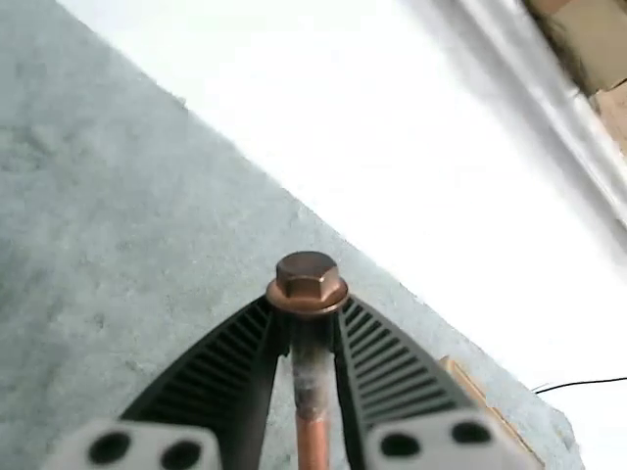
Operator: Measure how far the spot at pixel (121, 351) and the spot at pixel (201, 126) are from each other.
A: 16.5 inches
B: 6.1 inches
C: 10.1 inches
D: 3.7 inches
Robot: C
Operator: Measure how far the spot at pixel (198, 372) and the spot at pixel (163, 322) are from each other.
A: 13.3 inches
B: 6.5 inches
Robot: B
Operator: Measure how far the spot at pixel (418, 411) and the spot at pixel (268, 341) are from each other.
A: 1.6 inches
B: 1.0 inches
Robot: A
